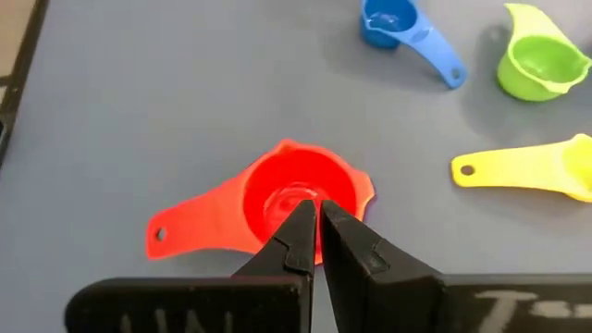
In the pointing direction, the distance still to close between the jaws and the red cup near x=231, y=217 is 2.6in.
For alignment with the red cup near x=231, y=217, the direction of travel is left.
